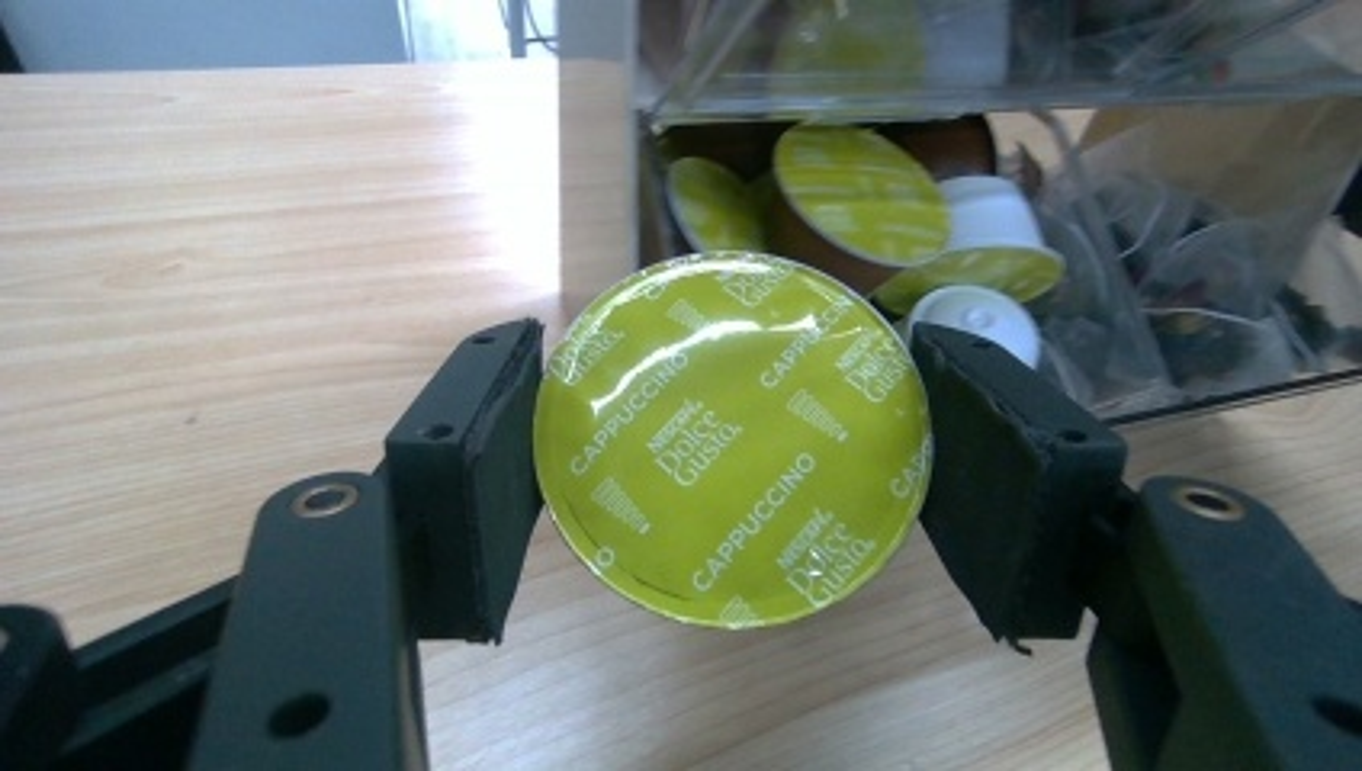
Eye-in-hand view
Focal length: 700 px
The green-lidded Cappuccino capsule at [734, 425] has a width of 2 in.
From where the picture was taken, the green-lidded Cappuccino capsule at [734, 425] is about 3 in away.
